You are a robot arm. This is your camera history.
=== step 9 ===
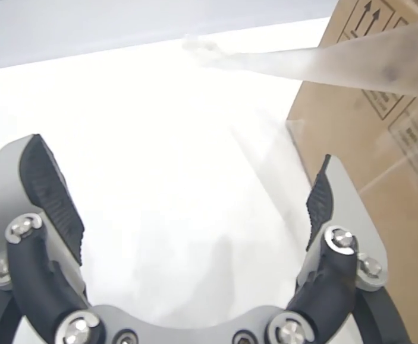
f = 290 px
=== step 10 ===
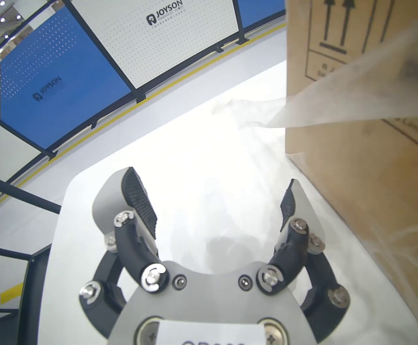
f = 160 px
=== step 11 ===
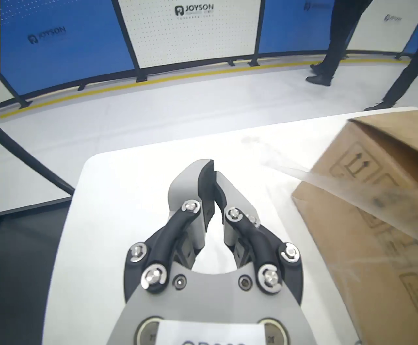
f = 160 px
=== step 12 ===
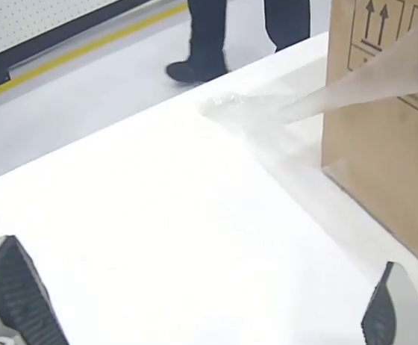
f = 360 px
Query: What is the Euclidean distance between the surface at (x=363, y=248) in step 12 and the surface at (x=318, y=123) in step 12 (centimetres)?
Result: 14.9 cm
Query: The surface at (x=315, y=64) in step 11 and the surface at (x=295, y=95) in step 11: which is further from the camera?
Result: the surface at (x=315, y=64) in step 11
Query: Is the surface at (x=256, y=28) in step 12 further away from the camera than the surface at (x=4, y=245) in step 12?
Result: yes
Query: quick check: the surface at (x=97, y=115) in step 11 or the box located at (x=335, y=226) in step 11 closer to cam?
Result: the box located at (x=335, y=226) in step 11
